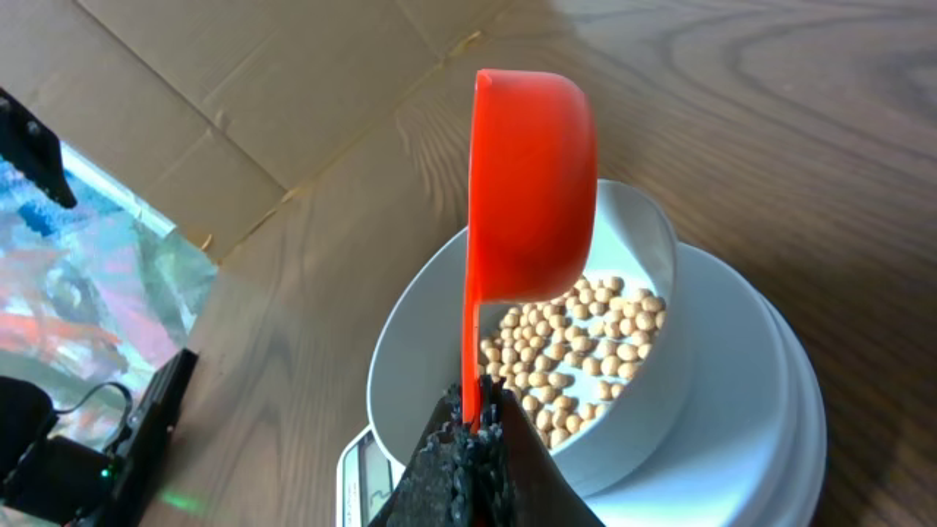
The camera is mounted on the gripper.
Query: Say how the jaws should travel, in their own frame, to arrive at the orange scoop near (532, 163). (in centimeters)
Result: The gripper should go 1.5 cm right, 4.8 cm up and 2.9 cm forward.
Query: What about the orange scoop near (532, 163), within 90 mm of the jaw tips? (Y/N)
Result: Y
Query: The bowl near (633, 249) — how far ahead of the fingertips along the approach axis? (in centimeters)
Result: 8.8 cm or so.
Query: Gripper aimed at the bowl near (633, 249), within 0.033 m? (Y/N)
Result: N
